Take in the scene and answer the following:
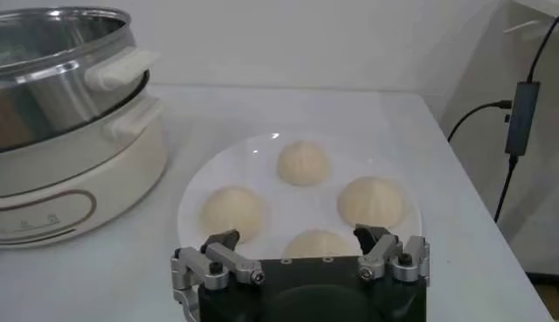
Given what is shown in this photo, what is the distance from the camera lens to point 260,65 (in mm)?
680

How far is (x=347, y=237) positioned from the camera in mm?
365

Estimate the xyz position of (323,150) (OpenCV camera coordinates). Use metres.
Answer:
(0.072, -0.029, 0.499)

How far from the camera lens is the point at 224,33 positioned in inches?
25.15

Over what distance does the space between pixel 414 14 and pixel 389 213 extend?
430 mm

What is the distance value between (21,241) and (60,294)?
0.320ft

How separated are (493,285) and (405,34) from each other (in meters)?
0.493

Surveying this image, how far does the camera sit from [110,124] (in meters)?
0.340

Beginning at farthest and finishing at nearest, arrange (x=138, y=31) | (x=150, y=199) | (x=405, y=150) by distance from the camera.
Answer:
1. (x=138, y=31)
2. (x=405, y=150)
3. (x=150, y=199)

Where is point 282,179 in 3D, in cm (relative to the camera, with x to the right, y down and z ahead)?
(0.1, 2.1, 45.1)

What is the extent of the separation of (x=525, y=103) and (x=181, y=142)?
544 millimetres

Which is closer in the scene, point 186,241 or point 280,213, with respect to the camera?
point 186,241

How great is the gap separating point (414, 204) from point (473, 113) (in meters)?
0.410

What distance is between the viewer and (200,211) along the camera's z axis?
0.384 m

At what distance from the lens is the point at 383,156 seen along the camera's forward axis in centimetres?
49.5

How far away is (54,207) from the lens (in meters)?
0.342

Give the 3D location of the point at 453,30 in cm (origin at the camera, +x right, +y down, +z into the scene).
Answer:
(34.7, -27.5, 57.5)

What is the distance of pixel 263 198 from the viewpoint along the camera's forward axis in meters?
0.419

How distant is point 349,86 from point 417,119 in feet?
0.594

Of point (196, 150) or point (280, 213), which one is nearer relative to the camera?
point (280, 213)

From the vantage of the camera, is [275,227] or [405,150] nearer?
[275,227]

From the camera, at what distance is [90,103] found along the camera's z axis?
315 millimetres

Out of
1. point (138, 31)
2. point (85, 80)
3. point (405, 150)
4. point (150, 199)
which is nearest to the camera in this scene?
point (85, 80)
